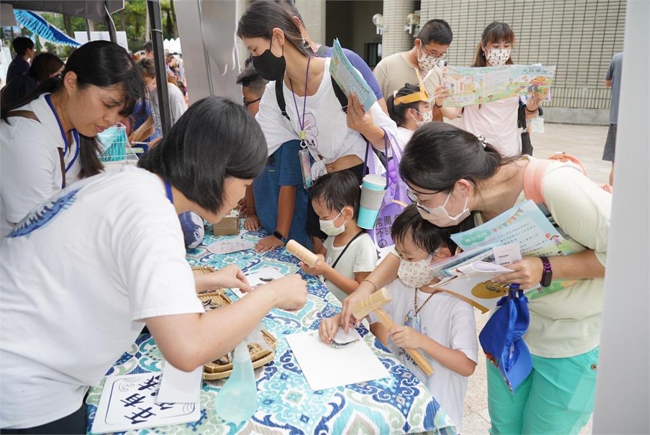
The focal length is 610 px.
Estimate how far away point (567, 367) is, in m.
1.818
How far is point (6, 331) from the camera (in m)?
1.474
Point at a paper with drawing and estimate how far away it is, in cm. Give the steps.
Pixel: (494, 82)
Endpoints: (447, 87), (554, 75)
Size in pixels = √((554 − 447)² + (87 − 75)²) = 108 px
Actual size ≈ 58.4 cm
Distance = focal length × actual size ÷ size in pixels = 610 × 58.4 ÷ 108 = 329.9 cm
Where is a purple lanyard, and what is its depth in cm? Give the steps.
Pixel: (303, 104)
Endpoints: (300, 145), (308, 56)
Size in pixels = √((308 − 300)² + (145 − 56)²) = 89 px
Actual size ≈ 35.2 cm
Distance = focal length × actual size ÷ size in pixels = 610 × 35.2 ÷ 89 = 241.3 cm
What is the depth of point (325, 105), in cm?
233.9
